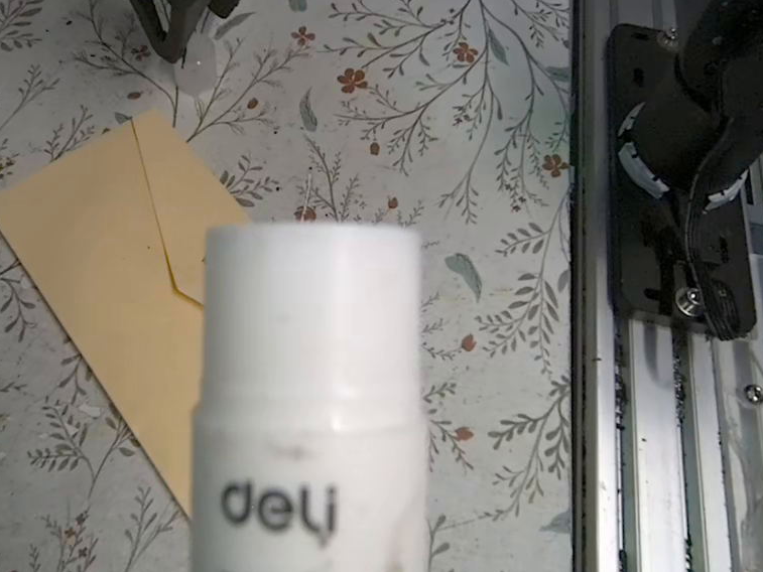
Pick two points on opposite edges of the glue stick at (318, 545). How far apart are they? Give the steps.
Real size ≈ 2.3 cm
Edge pixels: (191, 542), (426, 548)
Size in pixels = √((426 - 191)² + (548 - 542)²) = 235 px
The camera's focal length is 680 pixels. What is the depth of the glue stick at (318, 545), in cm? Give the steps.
Distance from the camera = focal length · real size / size in pixels = 680 · 2.3 / 235 = 6.7 cm
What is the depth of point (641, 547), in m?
0.302
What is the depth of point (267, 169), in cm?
38.8
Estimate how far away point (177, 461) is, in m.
0.304
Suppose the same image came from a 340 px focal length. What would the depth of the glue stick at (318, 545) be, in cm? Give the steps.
Distance from the camera = focal length · real size / size in pixels = 340 · 2.3 / 235 = 3.3 cm
